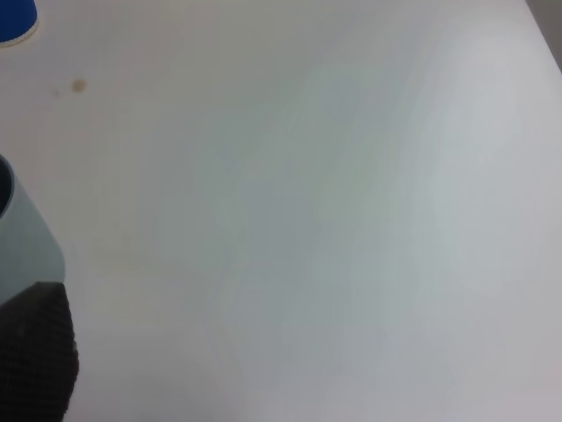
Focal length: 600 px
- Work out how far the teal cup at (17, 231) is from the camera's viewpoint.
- Maybe 13.2 inches.
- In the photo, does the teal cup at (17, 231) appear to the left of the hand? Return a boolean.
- True
